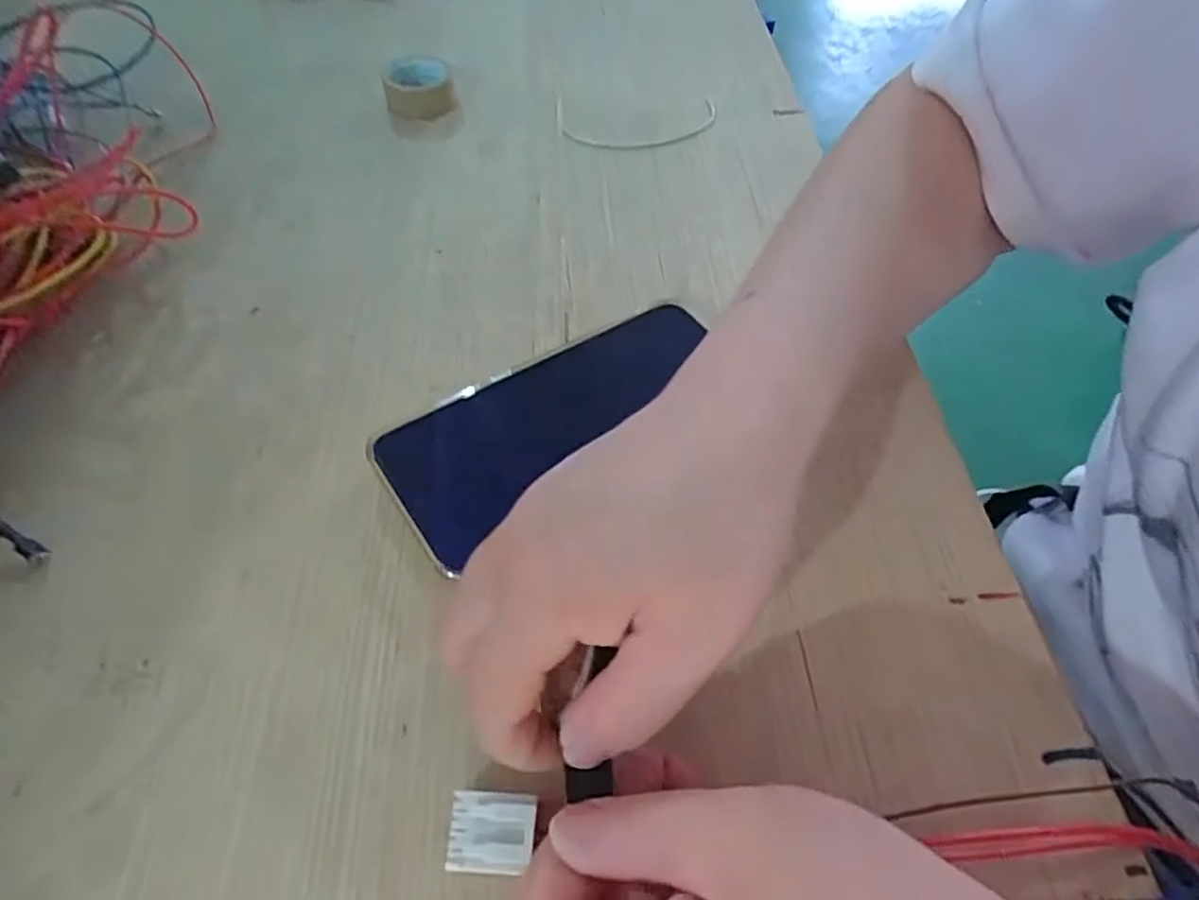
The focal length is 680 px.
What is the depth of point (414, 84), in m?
0.428
